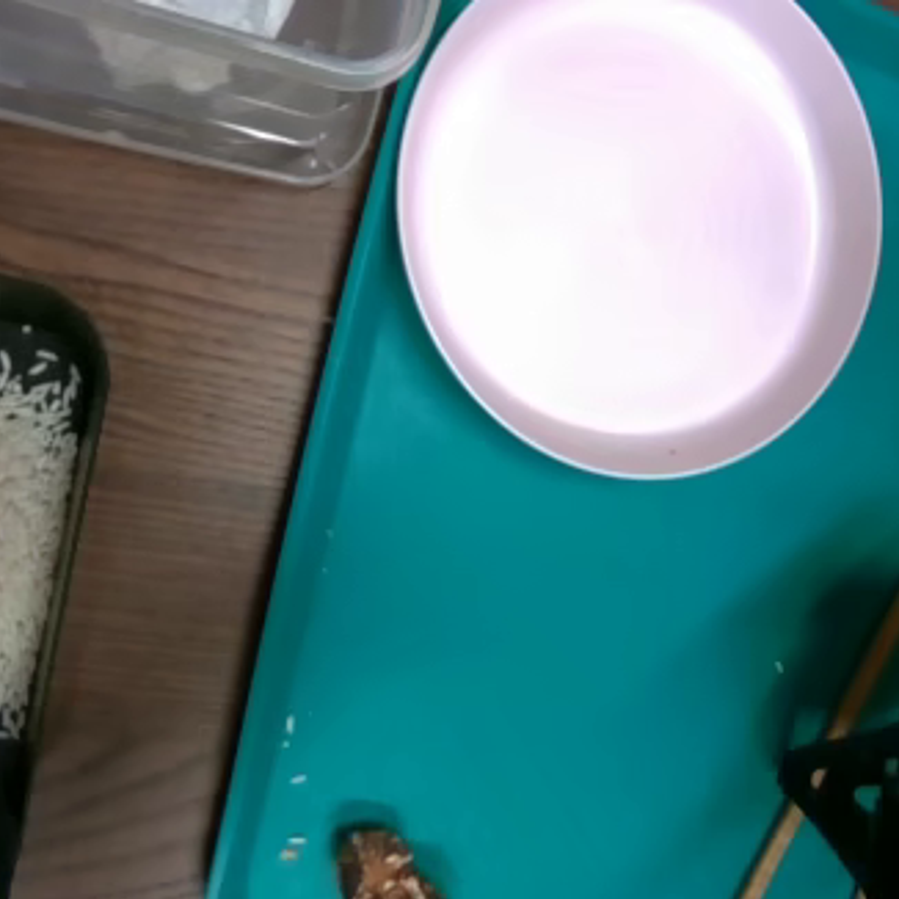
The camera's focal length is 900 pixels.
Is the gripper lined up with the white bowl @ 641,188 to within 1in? no
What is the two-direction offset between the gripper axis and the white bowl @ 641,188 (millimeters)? right: 72mm / up: 30mm
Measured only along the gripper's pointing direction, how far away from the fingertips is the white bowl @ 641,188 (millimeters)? 273mm
